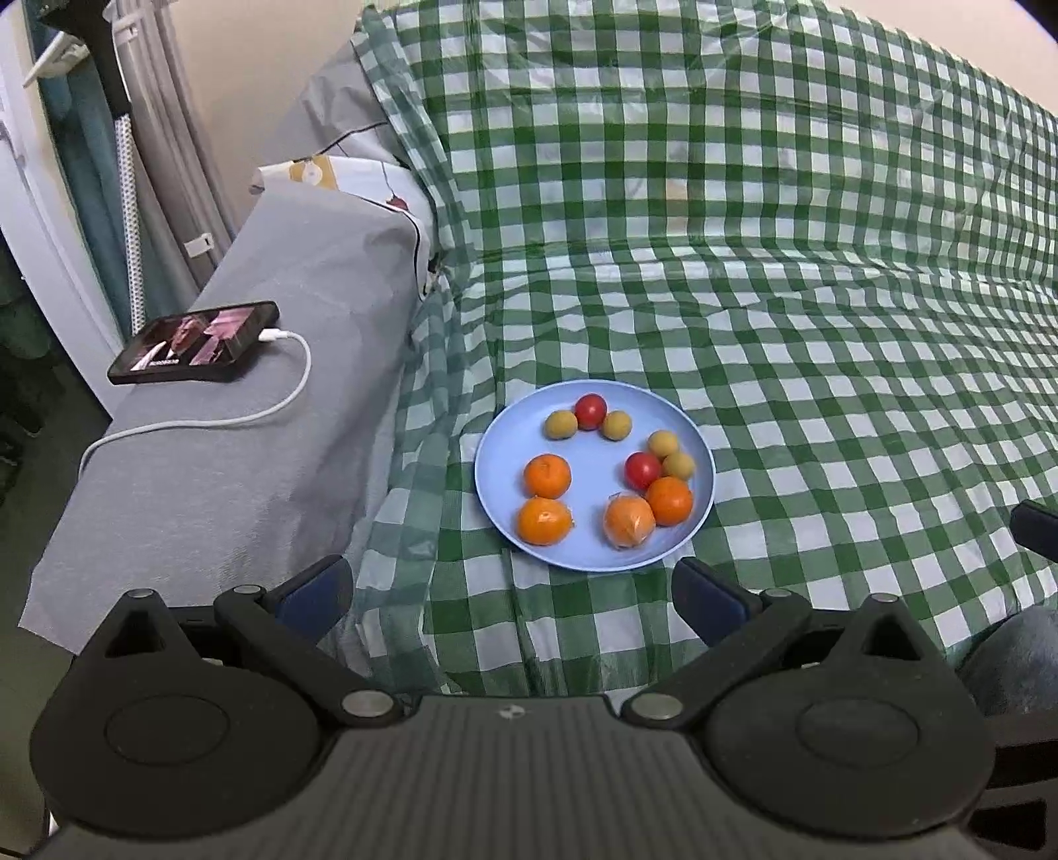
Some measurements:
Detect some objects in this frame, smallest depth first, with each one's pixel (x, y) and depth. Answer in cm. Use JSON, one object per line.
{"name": "gray fabric cover", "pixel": [190, 516], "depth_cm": 23.1}
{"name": "black smartphone", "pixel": [215, 344], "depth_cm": 29.4}
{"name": "white charging cable", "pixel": [266, 335], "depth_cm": 29.8}
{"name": "orange tangerine", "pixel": [629, 519], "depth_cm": 33.7}
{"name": "orange tangerine", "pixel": [541, 521], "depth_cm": 34.8}
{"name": "orange tangerine", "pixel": [670, 500], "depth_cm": 35.3}
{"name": "orange tangerine", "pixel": [547, 475], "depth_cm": 37.7}
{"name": "red tomato", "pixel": [641, 469], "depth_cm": 37.9}
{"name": "small green fruit", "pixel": [680, 465], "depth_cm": 38.2}
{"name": "small green fruit", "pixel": [662, 444], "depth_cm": 39.7}
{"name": "small green fruit", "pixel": [617, 425], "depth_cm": 41.9}
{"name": "small green fruit", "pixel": [561, 424], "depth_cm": 42.2}
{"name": "red tomato", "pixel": [590, 411], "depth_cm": 42.5}
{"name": "light blue plate", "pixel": [516, 436], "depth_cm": 42.6}
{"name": "gray fabric cover", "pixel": [338, 112], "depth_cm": 51.8}
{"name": "green checkered tablecloth", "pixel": [828, 239], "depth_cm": 61.7}

